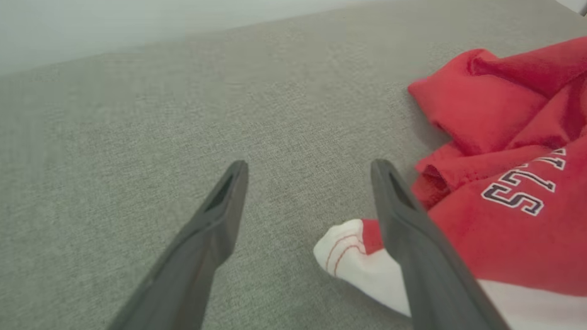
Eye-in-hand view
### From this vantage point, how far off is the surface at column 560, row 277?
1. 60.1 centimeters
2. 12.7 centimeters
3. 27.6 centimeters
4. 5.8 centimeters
2. 12.7 centimeters

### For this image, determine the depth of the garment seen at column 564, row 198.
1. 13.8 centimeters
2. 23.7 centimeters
1. 13.8 centimeters

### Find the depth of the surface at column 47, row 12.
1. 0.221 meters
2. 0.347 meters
2. 0.347 meters

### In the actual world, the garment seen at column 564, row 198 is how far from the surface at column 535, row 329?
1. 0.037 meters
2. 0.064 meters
2. 0.064 meters

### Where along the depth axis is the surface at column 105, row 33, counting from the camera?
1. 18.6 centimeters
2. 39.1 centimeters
2. 39.1 centimeters

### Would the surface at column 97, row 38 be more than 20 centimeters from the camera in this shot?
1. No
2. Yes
2. Yes

